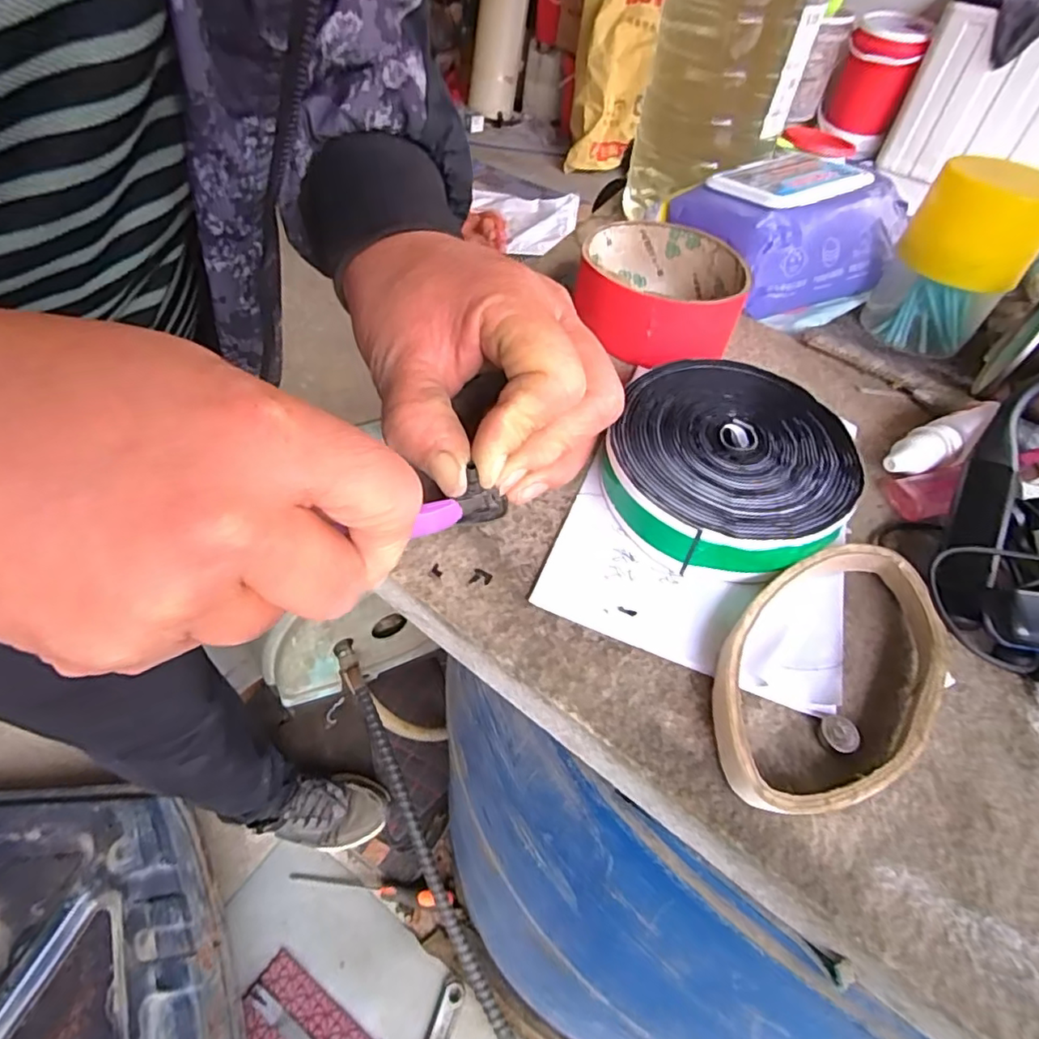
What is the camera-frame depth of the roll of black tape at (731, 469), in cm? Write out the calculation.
Edge pixels: (600, 469), (863, 469)
Physical size parallel to the image plane: about 10.5 cm
Size in pixels = 863 - 600 = 263 px
Focal length: about 590 px
Depth = focal length * physical size / size in pixels = 590 * 10.5 / 263 = 23.6 cm
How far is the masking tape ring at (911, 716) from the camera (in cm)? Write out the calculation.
Edge pixels: (835, 546), (835, 811)
Physical size parallel to the image plane: about 8.6 cm
Size in pixels = 811 - 546 = 265 px
Depth = focal length * physical size / size in pixels = 590 * 8.6 / 265 = 19.1 cm
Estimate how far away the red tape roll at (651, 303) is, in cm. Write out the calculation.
Edge pixels: (572, 293), (749, 293)
Physical size parallel to the image plane: about 9.0 cm
Size in pixels = 749 - 572 = 177 px
Depth = focal length * physical size / size in pixels = 590 * 9.0 / 177 = 30.0 cm
